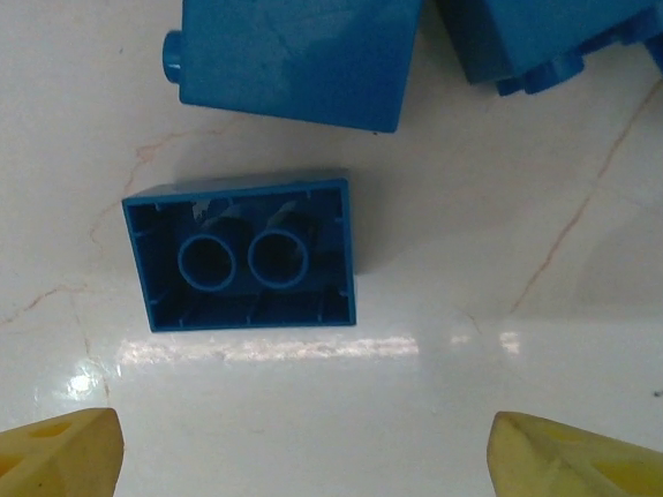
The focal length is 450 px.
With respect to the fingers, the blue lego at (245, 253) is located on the left.
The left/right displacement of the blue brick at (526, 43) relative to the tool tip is 3.4 cm to the right.
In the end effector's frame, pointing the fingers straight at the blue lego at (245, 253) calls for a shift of 1.4 cm to the left and 2.9 cm up.
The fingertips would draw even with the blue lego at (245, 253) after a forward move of 2.5 cm.
